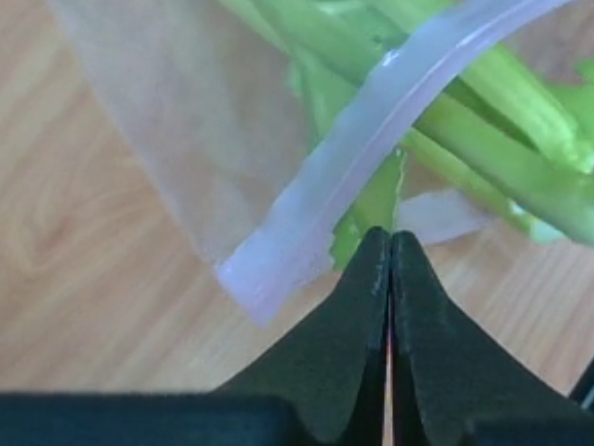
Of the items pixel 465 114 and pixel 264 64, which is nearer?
pixel 465 114

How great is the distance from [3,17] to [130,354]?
12.5 centimetres

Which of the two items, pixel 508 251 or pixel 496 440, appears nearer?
pixel 496 440

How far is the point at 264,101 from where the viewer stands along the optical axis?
0.27 meters

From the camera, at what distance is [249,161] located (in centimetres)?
27.3

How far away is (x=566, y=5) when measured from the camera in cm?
25.3

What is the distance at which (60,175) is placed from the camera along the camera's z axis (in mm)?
283

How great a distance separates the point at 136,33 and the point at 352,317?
0.20 m

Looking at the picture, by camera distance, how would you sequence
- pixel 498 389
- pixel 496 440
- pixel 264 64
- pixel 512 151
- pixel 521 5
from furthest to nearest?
1. pixel 264 64
2. pixel 512 151
3. pixel 521 5
4. pixel 498 389
5. pixel 496 440

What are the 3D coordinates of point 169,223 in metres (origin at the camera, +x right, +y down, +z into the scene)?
(-0.042, -0.001, 0.280)

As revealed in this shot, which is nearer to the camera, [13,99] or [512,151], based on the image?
[512,151]

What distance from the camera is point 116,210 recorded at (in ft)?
0.92

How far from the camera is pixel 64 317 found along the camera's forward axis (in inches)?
11.00

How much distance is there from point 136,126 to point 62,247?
47 mm

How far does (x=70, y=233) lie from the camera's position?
28.1 cm

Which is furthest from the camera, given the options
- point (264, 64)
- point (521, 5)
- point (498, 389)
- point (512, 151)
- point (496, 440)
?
point (264, 64)

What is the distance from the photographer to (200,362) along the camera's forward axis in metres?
0.28

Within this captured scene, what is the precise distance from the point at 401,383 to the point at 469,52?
0.10m

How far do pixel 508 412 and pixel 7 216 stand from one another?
0.889 feet

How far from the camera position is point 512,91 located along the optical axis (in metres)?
0.22

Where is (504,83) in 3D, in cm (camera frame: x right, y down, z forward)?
(5.8, -3.9, 21.7)

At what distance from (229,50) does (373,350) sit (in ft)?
0.64

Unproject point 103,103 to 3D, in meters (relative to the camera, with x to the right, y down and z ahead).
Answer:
(-0.066, -0.042, 0.283)
